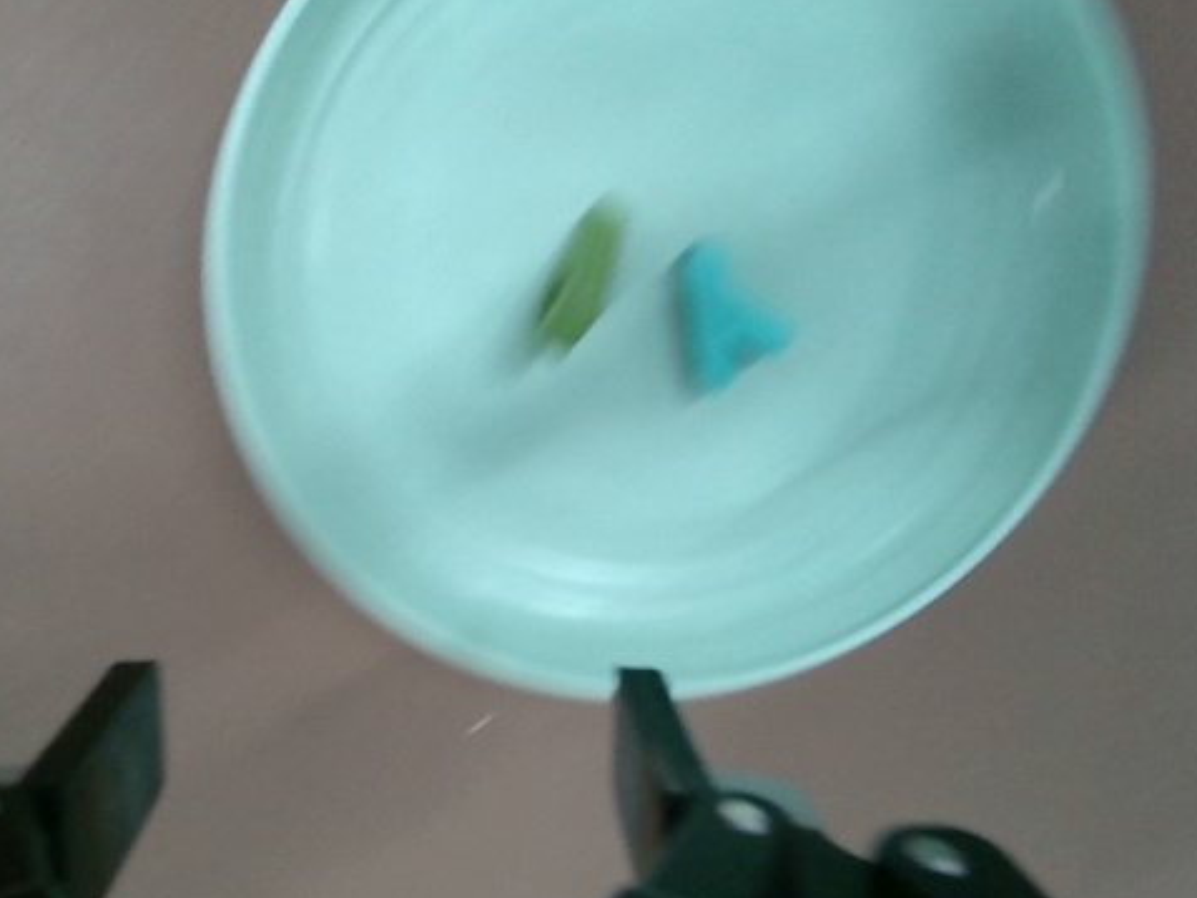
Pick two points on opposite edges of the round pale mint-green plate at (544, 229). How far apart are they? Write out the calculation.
Physical size ≈ 19.9 cm
Opposite edges: (209, 229), (1143, 229)
Apparent size = 1143 - 209 = 934 px
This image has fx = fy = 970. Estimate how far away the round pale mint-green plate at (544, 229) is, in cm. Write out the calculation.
Distance from the camera = focal length × physical size / apparent size = 970 × 19.9 / 934 = 20.7 cm
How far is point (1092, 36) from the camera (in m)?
0.20
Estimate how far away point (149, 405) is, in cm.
23.6
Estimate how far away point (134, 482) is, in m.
0.24
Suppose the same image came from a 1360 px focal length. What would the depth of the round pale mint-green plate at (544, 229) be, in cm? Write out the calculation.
Distance from the camera = focal length × physical size / apparent size = 1360 × 19.9 / 934 = 29.0 cm
